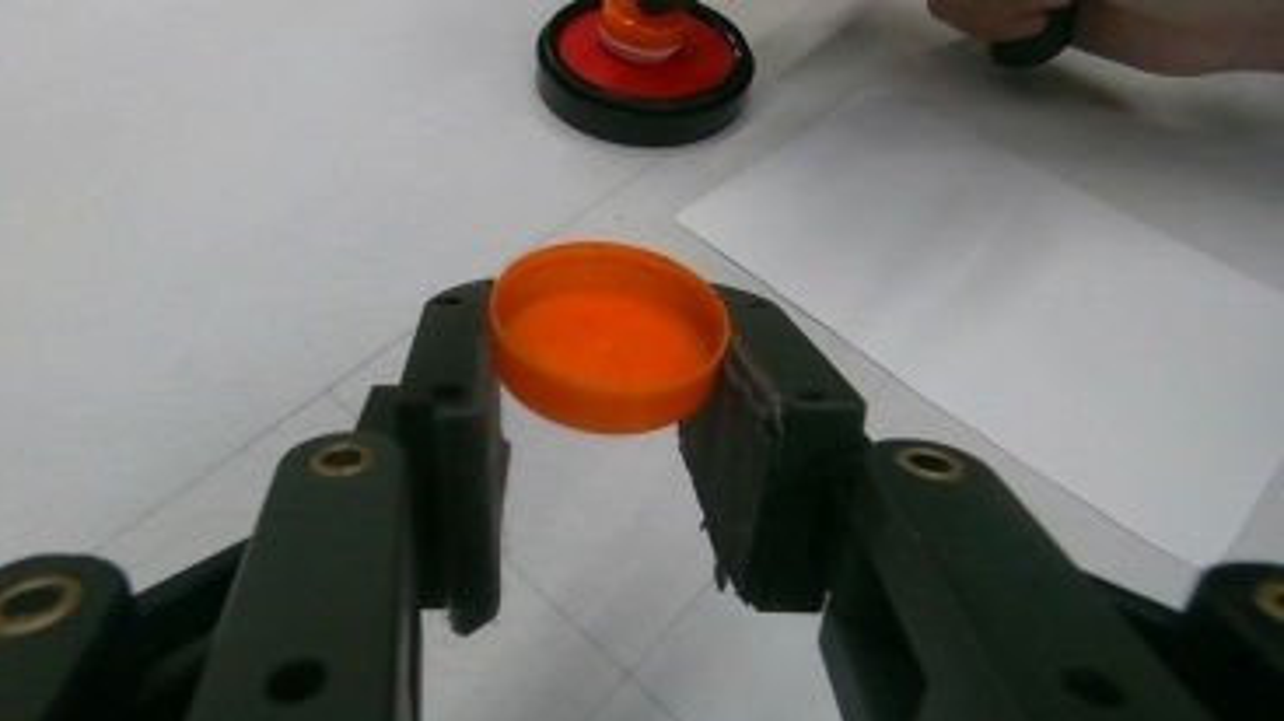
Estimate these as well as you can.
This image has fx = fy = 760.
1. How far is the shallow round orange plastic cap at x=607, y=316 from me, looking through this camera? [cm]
11.0 cm.
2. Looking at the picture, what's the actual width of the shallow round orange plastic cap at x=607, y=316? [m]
0.032 m.
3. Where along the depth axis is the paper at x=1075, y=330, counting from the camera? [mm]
195 mm.
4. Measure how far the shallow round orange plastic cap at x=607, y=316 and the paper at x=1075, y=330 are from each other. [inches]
6.1 in.
